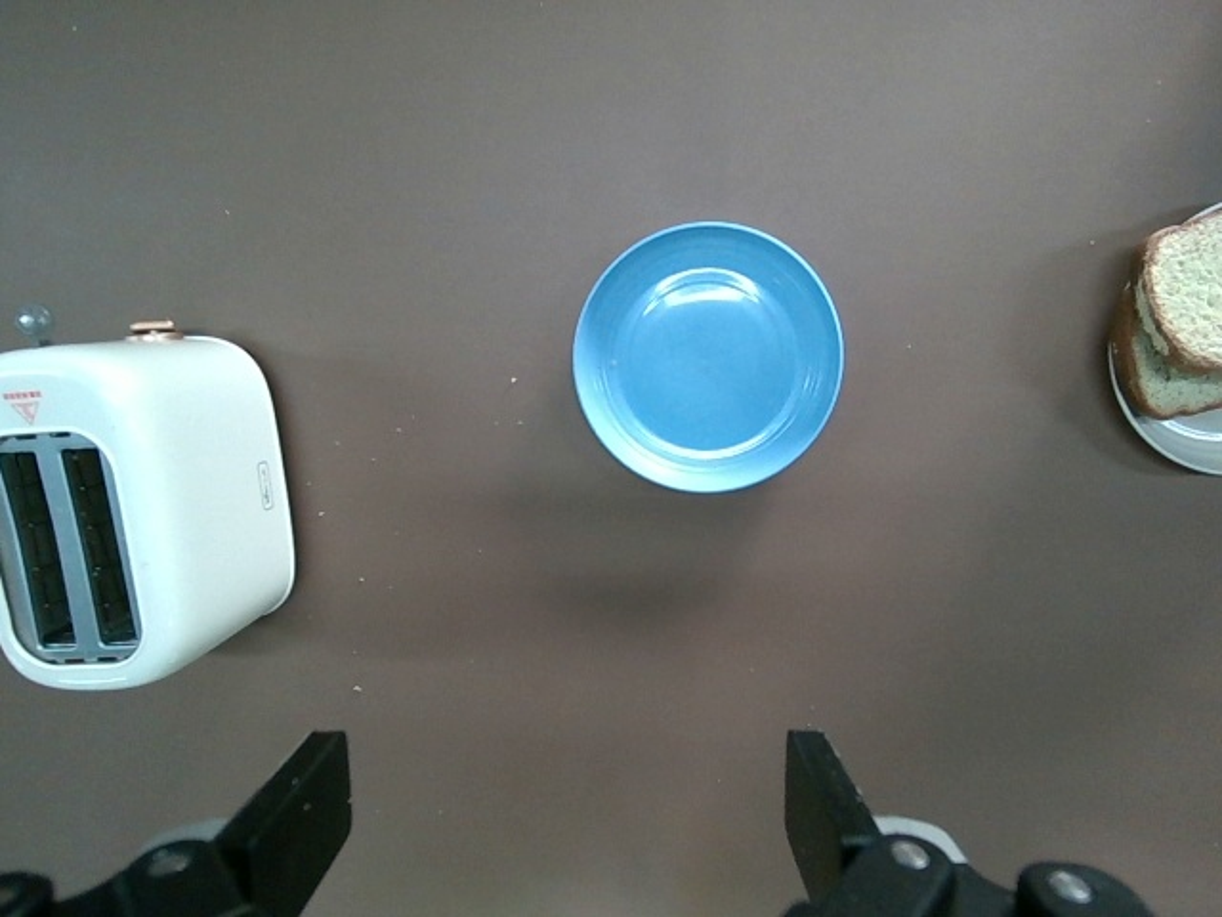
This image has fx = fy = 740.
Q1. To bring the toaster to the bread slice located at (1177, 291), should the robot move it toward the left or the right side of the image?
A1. right

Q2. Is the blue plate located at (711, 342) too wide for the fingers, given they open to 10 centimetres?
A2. Yes.

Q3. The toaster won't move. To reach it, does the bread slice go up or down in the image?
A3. down

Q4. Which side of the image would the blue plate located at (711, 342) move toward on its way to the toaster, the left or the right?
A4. left

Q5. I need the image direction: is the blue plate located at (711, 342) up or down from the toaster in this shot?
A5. up

